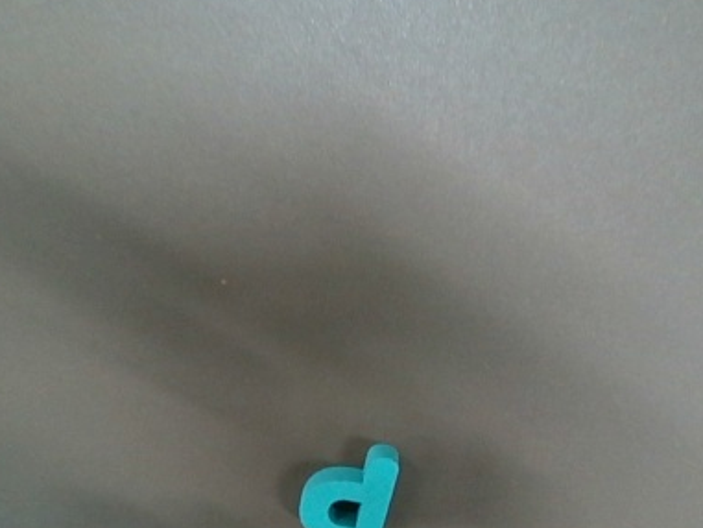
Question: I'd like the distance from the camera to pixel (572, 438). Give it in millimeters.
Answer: 206

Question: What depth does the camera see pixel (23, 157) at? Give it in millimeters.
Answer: 186

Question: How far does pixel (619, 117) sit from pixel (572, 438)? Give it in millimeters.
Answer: 91

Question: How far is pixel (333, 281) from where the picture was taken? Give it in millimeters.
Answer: 194

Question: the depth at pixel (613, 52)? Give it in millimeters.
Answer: 182

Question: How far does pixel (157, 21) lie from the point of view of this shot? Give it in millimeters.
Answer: 180

